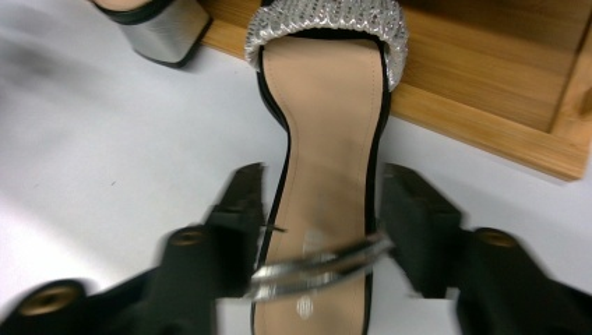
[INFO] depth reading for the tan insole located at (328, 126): 16.6 centimeters
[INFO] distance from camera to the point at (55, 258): 21.6 centimeters
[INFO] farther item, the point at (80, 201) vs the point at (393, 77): The point at (80, 201)
